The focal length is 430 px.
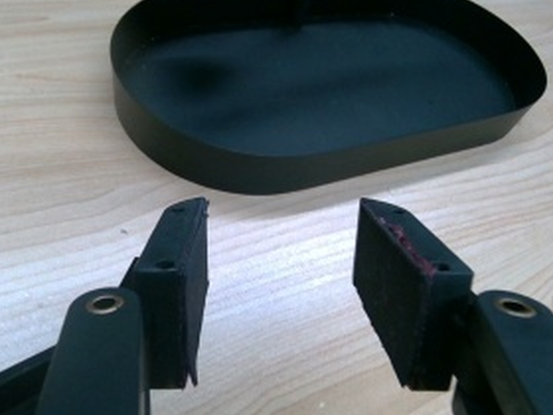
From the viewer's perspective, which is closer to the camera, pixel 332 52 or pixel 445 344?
pixel 445 344

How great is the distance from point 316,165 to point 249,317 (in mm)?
82

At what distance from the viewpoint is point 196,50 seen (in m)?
0.281

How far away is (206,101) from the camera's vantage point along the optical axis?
25.3cm

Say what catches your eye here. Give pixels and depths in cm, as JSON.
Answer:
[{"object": "tray", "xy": [237, 166], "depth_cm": 20.2}]

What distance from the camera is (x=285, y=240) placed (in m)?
0.209

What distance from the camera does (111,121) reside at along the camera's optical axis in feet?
0.748

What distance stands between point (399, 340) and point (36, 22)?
0.957 feet

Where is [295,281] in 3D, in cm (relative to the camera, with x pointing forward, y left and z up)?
(19.6, -0.8, -3.4)

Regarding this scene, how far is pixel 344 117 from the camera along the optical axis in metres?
0.274

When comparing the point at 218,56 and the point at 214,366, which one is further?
the point at 218,56

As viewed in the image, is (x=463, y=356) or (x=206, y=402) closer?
(x=463, y=356)

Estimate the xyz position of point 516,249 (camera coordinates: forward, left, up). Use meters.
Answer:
(0.242, -0.129, -0.023)

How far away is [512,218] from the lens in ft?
0.841

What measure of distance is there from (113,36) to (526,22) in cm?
39.3

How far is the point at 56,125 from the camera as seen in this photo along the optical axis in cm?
21.7

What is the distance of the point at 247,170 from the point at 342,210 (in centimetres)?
5.7

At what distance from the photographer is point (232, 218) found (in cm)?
20.9
